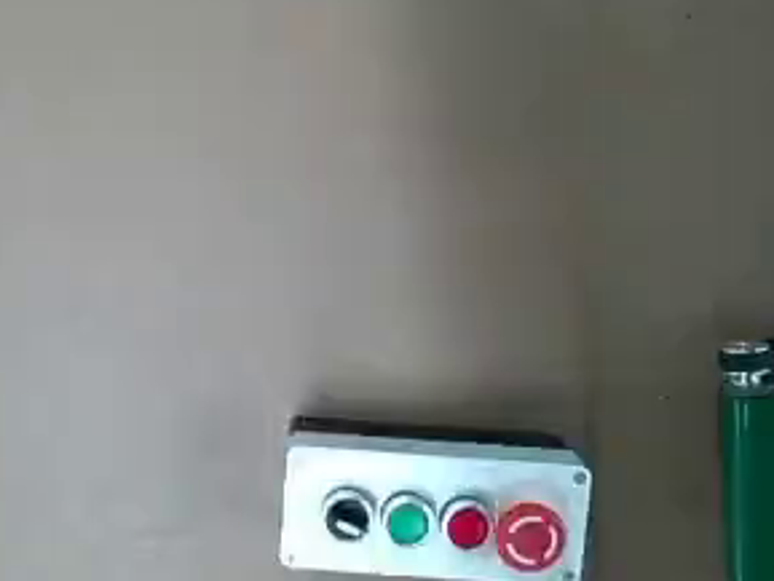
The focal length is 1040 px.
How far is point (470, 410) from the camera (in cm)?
64.4
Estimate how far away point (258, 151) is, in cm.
62.7
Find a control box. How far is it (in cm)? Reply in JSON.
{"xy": [437, 531], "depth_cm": 57.5}
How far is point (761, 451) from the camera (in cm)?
58.1
